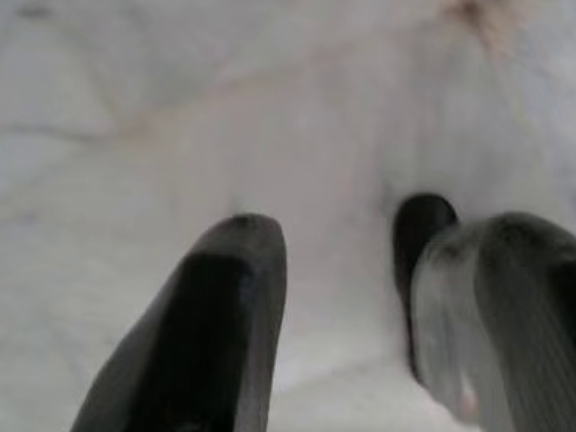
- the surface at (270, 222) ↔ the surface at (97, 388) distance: 4 centimeters
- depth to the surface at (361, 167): 66 centimeters
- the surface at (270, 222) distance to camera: 10 centimeters
